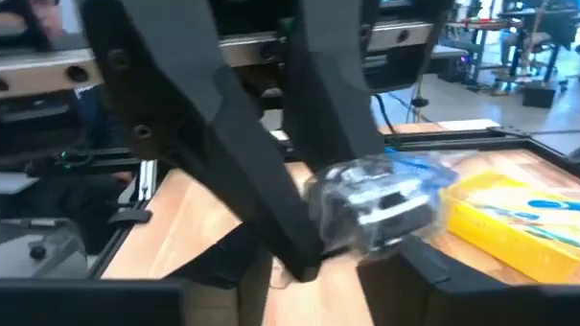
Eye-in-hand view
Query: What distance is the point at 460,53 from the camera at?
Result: ~91.3 centimetres
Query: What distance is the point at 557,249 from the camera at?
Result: ~30.2 centimetres
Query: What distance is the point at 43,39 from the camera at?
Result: ~9.2 centimetres
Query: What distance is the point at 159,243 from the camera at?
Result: ~41.6 centimetres
